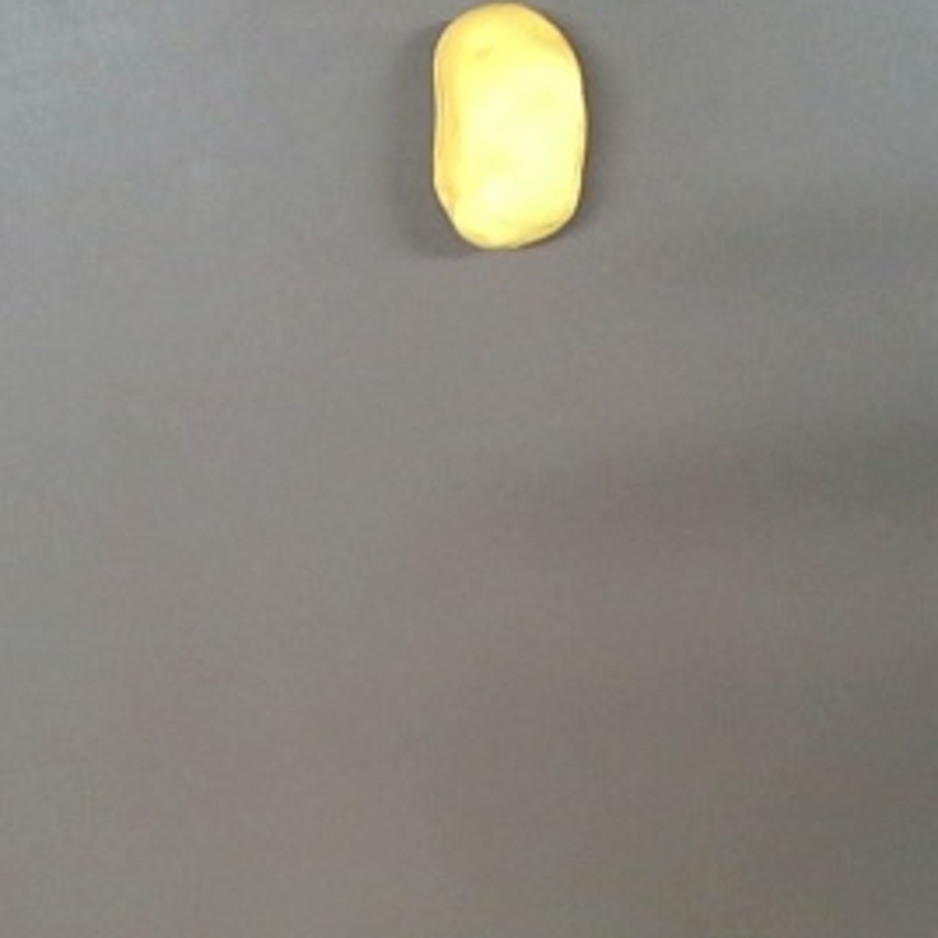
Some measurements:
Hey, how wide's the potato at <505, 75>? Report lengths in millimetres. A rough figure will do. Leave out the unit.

58

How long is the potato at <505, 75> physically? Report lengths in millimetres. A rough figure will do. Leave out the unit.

90

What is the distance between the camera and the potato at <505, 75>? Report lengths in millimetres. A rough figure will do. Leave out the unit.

506

